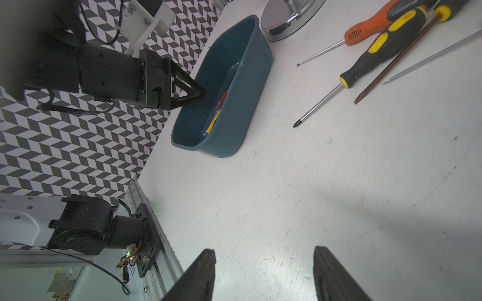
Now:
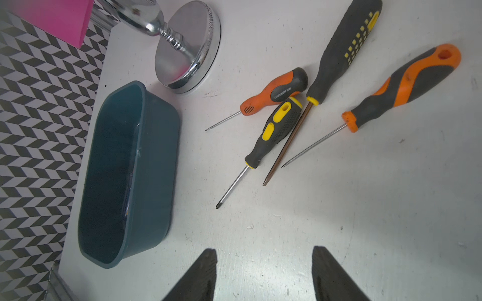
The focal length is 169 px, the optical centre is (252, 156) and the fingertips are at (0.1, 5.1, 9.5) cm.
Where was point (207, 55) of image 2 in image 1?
[312, 6]
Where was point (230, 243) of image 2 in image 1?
[301, 157]
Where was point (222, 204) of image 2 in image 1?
[301, 123]
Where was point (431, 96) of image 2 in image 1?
out of view
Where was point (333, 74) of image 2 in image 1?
out of view
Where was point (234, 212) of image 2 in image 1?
[312, 130]
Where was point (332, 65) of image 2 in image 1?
out of view
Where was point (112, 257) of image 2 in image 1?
[195, 143]
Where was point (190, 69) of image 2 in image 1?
[291, 18]
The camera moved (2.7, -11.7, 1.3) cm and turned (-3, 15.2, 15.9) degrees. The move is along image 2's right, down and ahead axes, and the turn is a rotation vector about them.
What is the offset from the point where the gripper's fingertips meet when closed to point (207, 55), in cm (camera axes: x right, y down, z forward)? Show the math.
In image 1: (312, 6)
Lens distortion: small
With the camera's turn undone = (312, 6) rotated by (3, -15.2, -15.9) degrees = (222, -11)
Shift in y = -11 − 55 = -66 px
Pixels from centre = -11 − 156 = -167 px
Depth = (focal length × move down − pixels from centre × move ahead) ÷ shift = (169 × (-11.7) − (-167) × 1.3) ÷ (-66) = (-1977.3 − (-217.1)) ÷ (-66) = -1760.2 ÷ (-66) = 26.7 cm
Right of the camera ≈ -7.1 cm
Down from the camera ≈ -15.0 cm
From the fingertips = (right, down, depth) − fingertips = (-7.1, -15.0, 26.7) − (0.1, 5.1, 9.5) = (-7.2, -20.1, 17.2) cm
Would the fingertips close on that exact spot? no
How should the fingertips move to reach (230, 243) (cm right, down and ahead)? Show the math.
In image 1: (301, 157)
Lens distortion: small
With the camera's turn undone = (301, 157) rotated by (3, -15.2, -15.9) degrees = (253, 141)
Shift in y = 141 − 243 = -102 px
Pixels from centre = 141 − 156 = -15 px
Depth = (focal length × move down − pixels from centre × move ahead) ÷ shift = (169 × (-11.7) − (-15) × 1.3) ÷ (-102) = (-1977.3 − (-19.5)) ÷ (-102) = -1957.8 ÷ (-102) = 19.2 cm
Right of the camera ≈ -2.5 cm
Down from the camera ≈ 9.3 cm
From the fingertips = (right, down, depth) − fingertips = (-2.5, 9.3, 19.2) − (0.1, 5.1, 9.5) = (-2.6, 4.2, 9.7) cm
Would the fingertips close on that exact spot? no
